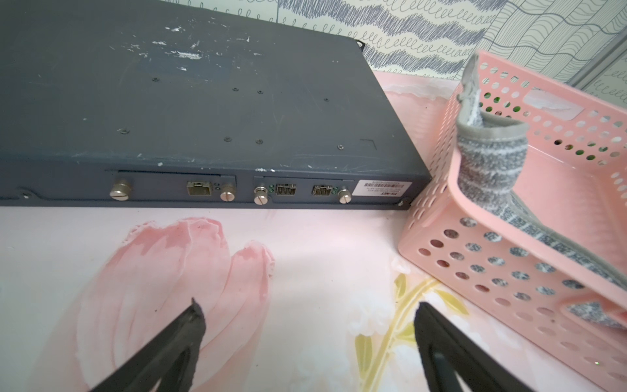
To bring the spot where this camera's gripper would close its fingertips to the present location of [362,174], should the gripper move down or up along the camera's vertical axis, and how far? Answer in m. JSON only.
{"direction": "up", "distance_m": 0.063}

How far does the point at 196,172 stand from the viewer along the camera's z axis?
0.512ft

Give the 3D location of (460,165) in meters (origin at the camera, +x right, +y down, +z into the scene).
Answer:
(0.106, -0.017, 0.155)

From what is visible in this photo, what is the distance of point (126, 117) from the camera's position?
0.546 ft

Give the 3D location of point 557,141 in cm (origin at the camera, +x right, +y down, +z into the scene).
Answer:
(38.1, -7.1, 33.7)

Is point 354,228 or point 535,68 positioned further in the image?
point 535,68

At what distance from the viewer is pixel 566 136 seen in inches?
12.72

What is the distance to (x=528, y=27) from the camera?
0.43 meters

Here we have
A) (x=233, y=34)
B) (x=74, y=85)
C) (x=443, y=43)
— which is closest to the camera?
(x=74, y=85)

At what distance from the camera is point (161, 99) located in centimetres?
18.6

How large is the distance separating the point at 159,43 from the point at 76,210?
18.0 centimetres

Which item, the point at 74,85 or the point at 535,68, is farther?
the point at 535,68

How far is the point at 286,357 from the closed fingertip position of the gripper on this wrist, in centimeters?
6.2

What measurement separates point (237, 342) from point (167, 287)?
0.06 meters

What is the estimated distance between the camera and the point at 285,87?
23.3 centimetres

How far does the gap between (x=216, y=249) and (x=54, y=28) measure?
0.27m

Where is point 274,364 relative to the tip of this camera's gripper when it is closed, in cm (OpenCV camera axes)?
(-2.2, 4.7, 3.7)

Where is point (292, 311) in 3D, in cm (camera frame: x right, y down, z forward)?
(-1.2, 7.7, 15.0)

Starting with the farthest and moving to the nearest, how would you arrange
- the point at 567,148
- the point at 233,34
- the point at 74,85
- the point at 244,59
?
the point at 567,148
the point at 233,34
the point at 244,59
the point at 74,85

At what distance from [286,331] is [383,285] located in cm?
8.0

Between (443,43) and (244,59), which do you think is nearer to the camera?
(244,59)

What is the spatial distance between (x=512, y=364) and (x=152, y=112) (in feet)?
1.05

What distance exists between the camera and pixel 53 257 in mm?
144

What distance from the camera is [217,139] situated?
0.17 metres

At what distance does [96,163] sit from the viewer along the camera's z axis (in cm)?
14.2

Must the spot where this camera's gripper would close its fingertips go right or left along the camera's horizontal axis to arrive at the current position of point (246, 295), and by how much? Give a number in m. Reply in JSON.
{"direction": "left", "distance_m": 0.044}

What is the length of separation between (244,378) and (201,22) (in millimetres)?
367
